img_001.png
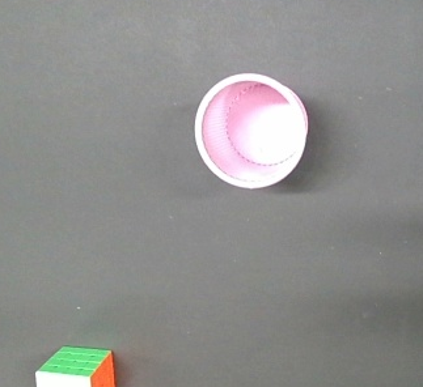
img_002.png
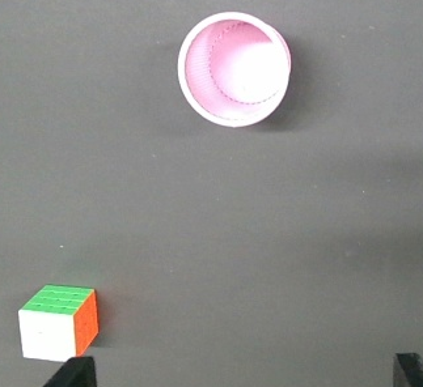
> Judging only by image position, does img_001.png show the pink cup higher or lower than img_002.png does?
Lower.
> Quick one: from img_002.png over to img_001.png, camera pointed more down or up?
Up.
